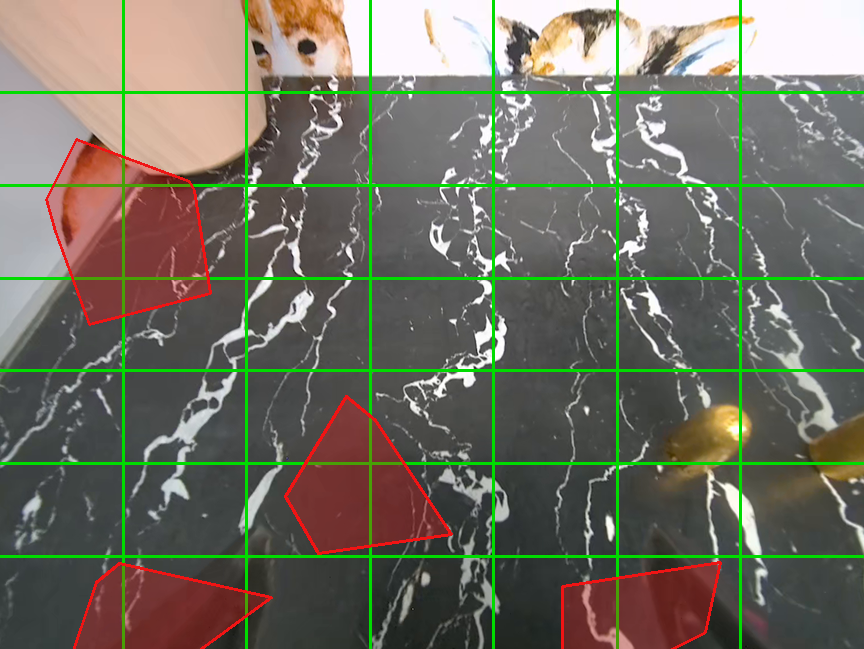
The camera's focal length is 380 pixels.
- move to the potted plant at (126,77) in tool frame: 0.18 m left, 0.11 m up, 0.18 m forward
